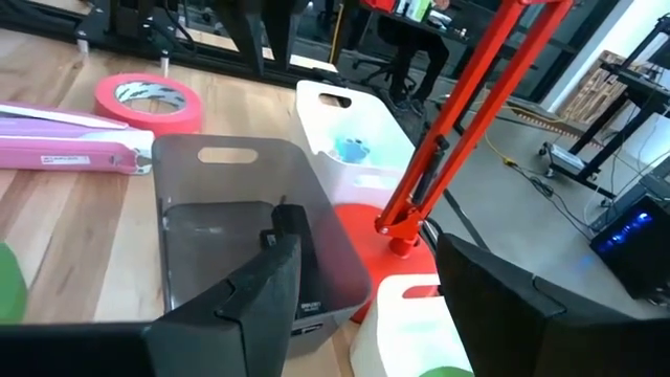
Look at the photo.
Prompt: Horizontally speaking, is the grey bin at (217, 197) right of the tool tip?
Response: No.

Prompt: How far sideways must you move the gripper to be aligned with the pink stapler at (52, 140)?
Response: Left by 10.9 inches.

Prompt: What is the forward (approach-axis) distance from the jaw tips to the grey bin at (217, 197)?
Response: 9.4 inches.

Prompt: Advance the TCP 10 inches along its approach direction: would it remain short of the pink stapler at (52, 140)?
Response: No.

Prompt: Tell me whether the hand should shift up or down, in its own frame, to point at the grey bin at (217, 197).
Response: Down.

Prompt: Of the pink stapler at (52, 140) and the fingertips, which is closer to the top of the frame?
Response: The pink stapler at (52, 140).

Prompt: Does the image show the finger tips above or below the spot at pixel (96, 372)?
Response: Above.

